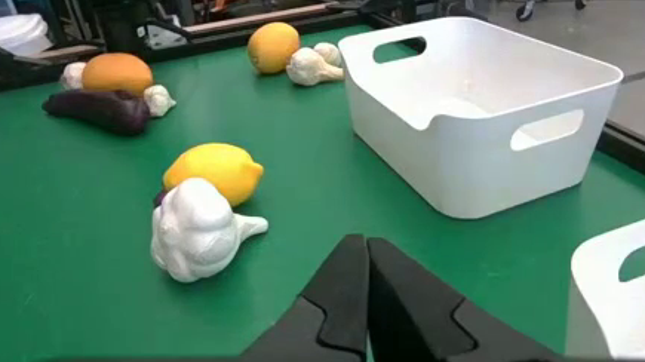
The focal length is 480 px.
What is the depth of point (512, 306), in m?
0.257
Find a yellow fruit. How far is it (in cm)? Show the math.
Pixel: (218, 162)
Edge pixels: (174, 161), (258, 181)
Apparent size = √((258 − 174)² + (181 − 161)²) = 86 px
Real size ≈ 6.0 cm
Distance = focal length × real size / apparent size = 480 × 6.0 / 86 = 33.5 cm
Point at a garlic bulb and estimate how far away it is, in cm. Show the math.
Pixel: (310, 71)
Edge pixels: (286, 66), (332, 66)
Apparent size = 332 − 286 = 46 px
Real size ≈ 5.2 cm
Distance = focal length × real size / apparent size = 480 × 5.2 / 46 = 54.3 cm
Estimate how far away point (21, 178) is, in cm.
41.7
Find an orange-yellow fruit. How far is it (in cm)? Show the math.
Pixel: (273, 40)
Edge pixels: (254, 66), (293, 27)
Apparent size = √((293 − 254)² + (66 − 27)²) = 55 px
Real size ≈ 6.7 cm
Distance = focal length × real size / apparent size = 480 × 6.7 / 55 = 58.5 cm
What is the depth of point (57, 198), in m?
0.386
